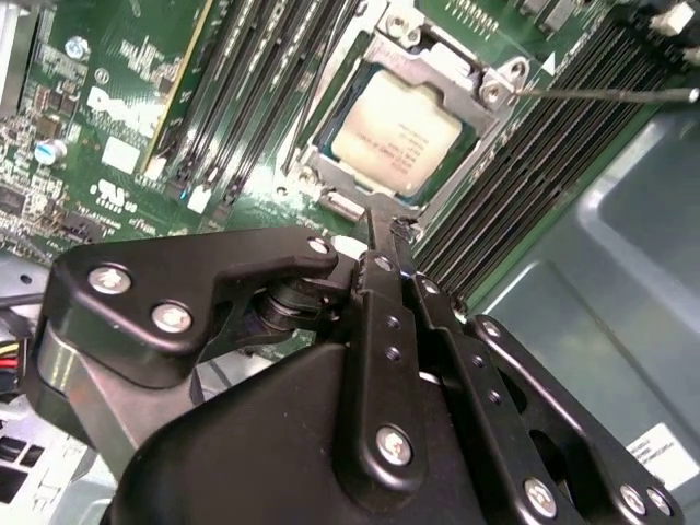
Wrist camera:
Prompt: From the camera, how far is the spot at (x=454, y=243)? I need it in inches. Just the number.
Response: 8.2

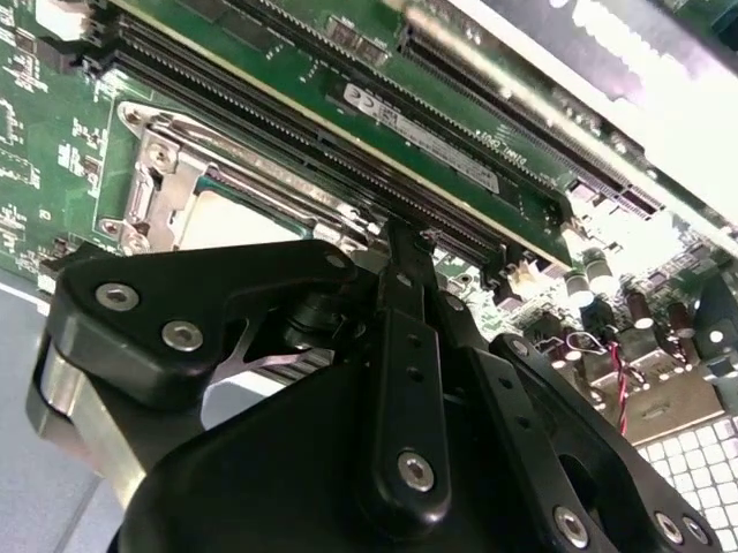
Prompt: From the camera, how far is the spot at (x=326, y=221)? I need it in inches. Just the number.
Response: 6.2

